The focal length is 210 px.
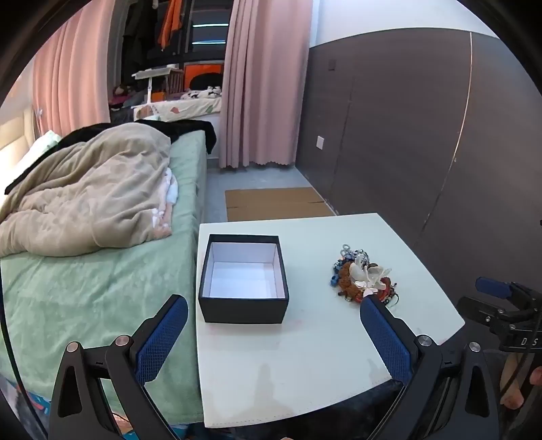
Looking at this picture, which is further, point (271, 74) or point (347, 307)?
point (271, 74)

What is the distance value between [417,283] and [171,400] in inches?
17.50

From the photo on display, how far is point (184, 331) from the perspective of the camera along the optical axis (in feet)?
0.80

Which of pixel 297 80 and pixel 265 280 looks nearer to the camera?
pixel 265 280

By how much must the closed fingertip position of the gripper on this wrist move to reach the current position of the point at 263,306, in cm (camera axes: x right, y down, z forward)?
(-1.1, 4.8, 10.3)

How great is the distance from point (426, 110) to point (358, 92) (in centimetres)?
49.3

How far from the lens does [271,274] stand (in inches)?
13.05

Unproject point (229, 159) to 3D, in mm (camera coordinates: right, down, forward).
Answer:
(-368, -644, 1666)

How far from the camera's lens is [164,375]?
0.19 meters

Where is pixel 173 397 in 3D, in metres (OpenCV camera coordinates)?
(-0.115, 0.188, 0.167)

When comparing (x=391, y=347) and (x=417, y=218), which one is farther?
(x=417, y=218)

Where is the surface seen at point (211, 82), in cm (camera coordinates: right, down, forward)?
(-53.4, -134.9, 141.9)

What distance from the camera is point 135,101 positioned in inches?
57.82

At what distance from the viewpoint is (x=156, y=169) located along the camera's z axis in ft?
1.82

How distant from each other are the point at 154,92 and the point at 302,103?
4.626ft

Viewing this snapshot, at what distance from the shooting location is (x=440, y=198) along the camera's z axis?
1.910 feet

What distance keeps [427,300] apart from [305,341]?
0.821 feet

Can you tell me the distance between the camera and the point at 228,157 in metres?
1.65

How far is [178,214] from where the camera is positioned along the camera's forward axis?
0.46 m

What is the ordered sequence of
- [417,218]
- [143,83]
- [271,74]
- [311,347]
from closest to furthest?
1. [311,347]
2. [417,218]
3. [271,74]
4. [143,83]

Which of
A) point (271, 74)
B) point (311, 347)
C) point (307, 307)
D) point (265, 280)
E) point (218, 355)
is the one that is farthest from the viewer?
point (271, 74)

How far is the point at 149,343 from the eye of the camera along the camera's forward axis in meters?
0.06

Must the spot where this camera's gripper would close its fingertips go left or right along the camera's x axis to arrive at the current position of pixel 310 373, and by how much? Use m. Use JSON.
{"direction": "right", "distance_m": 0.046}

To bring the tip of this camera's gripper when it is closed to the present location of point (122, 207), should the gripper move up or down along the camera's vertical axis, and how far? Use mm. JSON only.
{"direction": "up", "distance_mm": 93}

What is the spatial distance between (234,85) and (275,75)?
346 mm

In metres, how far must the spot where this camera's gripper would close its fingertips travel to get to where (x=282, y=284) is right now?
0.13

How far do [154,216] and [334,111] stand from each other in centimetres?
129.4
